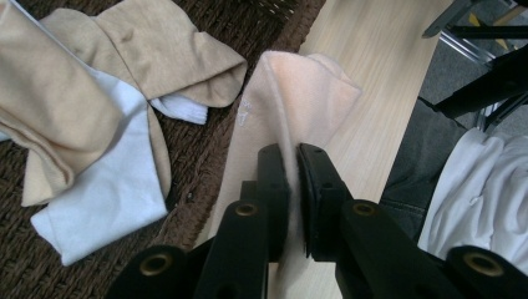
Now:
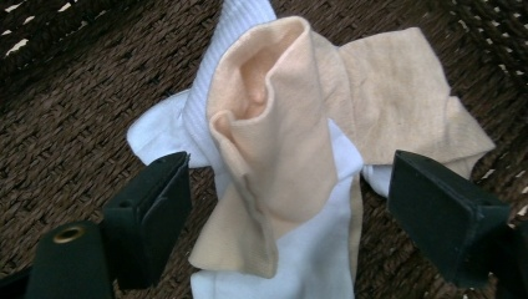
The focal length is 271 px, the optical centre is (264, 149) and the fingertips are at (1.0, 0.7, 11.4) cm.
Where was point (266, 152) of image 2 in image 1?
[23, 101]
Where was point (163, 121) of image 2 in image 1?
out of view
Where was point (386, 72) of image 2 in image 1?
[145, 27]
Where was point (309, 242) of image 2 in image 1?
[119, 164]
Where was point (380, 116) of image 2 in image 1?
[152, 60]
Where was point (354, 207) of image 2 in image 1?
[153, 131]
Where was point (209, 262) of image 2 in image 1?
[34, 198]
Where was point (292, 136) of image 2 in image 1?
[52, 87]
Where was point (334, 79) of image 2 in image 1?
[91, 40]
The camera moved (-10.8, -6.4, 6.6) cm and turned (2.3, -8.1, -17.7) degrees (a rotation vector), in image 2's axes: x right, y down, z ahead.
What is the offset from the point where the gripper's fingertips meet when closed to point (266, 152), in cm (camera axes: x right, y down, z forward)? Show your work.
In image 1: (23, 101)
Lens distortion: small
With the camera's turn undone = (23, 101) rotated by (-2.3, 8.1, 17.7) degrees = (106, 58)
Shift in x = 106 - 266 = -160 px
Pixels from centre = 106 - 264 = -158 px
Depth = (focal length * move right - pixels from centre * move ahead) / shift = (271 * (-10.8) - (-158) * 6.6) / (-160) = (-2926.8 - (-1042.8)) / (-160) = -1884 / (-160) = 11.8 cm
Right of the camera = (x - centre x) * depth / focal length = (266 - 264) * 11.8 / 271 = 0.1 cm
Down from the camera = (y - centre y) * depth / focal length = (152 - 149) * 11.8 / 271 = 0.1 cm
From the fingertips = (right, down, depth) - fingertips = (0.1, 0.1, 11.8) - (1.0, 0.7, 11.4) = (-0.9, -0.6, 0.4) cm
Between the fingers? maybe
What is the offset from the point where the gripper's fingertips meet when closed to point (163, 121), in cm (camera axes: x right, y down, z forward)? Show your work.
In image 1: out of view, so can't triangulate
Estimated depth: about 15.3 cm
Right of the camera = (x - centre x) * depth / focal length = (163 - 264) * 15.3 / 271 = -5.7 cm
Down from the camera = (y - centre y) * depth / focal length = (121 - 149) * 15.3 / 271 = -1.6 cm
From the fingertips = (right, down, depth) - fingertips = (-5.7, -1.6, 15.3) - (1.0, 0.7, 11.4) = (-6.7, -2.3, 3.9) cm
Between the fingers? no
